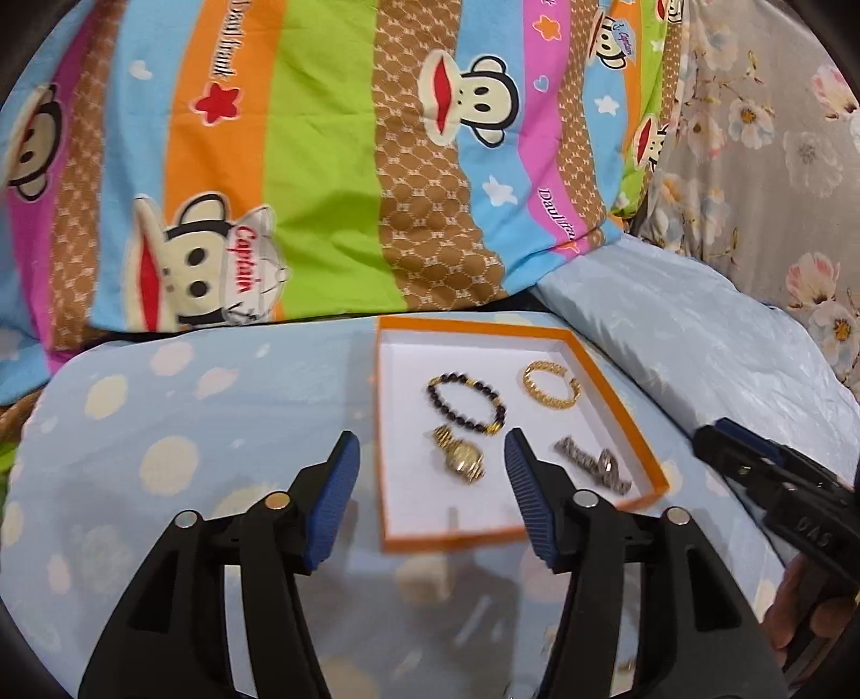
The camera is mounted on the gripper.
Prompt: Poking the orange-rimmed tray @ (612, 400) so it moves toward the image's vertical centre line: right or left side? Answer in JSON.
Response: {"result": "right"}

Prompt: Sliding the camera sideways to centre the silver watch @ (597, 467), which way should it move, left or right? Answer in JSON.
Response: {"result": "right"}

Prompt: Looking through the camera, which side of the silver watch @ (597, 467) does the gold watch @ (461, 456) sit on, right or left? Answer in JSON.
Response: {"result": "left"}

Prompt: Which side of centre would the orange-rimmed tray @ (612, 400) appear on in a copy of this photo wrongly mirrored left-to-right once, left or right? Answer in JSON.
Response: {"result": "left"}

